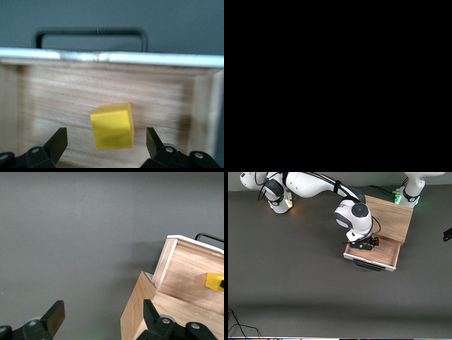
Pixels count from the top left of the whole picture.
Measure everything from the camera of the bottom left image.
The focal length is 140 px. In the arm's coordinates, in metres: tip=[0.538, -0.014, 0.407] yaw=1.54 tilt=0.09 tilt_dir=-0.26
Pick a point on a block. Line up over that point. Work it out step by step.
Block: pixel (214, 281)
Where the gripper would land: (112, 254)
Offset right in the image ≈ 0.324 m
Offset up in the image ≈ -0.065 m
Image right, in the arm's axes = (cos(yaw), sin(yaw)) = (cos(1.54), sin(1.54)) = (0.031, 1.000)
Image up, in the arm's axes = (-sin(yaw), cos(yaw)) = (-1.000, 0.031)
Move = offset right × image right + offset up × image up = 0.324 × (0.031, 1.000) + (-0.065) × (-1.000, 0.031) = (0.075, 0.322) m
Target = tip + move = (0.538, -0.014) + (0.075, 0.322) = (0.613, 0.308) m
Distance to move = √(0.075² + 0.322²) = 0.331 m
Lined up already (within 0.02 m)? 0.331 ≥ 0.02, so no
